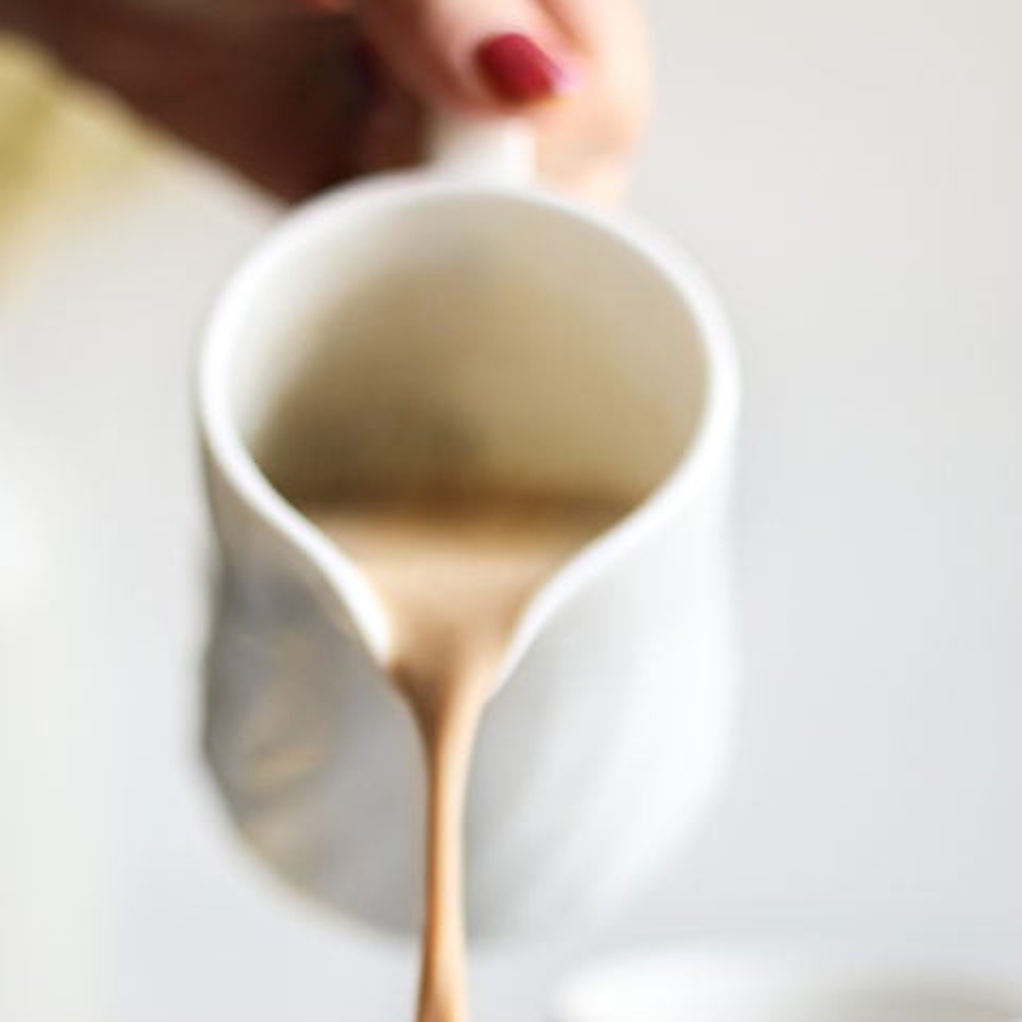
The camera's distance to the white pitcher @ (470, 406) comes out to sixty-eight centimetres.
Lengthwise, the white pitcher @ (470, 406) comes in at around twelve centimetres.
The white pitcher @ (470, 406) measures eight centimetres across.
